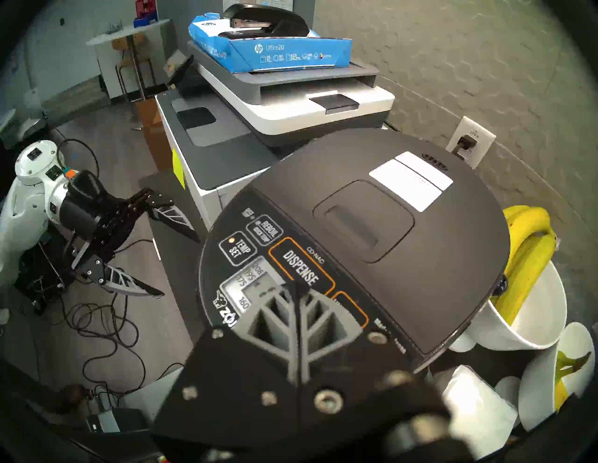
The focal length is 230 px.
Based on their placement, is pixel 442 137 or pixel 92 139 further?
pixel 92 139

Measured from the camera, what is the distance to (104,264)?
9.24 inches

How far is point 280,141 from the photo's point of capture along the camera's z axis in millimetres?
327

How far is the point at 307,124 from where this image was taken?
329 millimetres

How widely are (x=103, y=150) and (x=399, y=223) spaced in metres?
3.032

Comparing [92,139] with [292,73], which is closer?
[292,73]

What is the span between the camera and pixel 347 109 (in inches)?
13.82

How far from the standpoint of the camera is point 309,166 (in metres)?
0.193

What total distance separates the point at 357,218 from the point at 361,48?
1.933ft

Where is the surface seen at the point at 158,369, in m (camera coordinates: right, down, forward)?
(-0.703, 0.732, 1.027)

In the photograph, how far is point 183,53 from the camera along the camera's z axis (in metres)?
0.433

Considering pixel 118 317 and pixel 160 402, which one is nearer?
pixel 160 402

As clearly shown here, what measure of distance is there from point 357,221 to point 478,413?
0.410 m

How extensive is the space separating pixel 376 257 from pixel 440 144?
0.464 metres

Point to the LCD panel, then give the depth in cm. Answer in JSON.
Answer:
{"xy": [248, 288], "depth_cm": 12.9}

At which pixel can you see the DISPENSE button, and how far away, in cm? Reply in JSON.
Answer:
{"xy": [301, 267], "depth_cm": 13.5}

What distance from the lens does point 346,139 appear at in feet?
0.732

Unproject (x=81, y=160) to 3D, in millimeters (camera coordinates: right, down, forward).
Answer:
(-2212, -678, 1961)

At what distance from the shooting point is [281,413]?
4.5cm
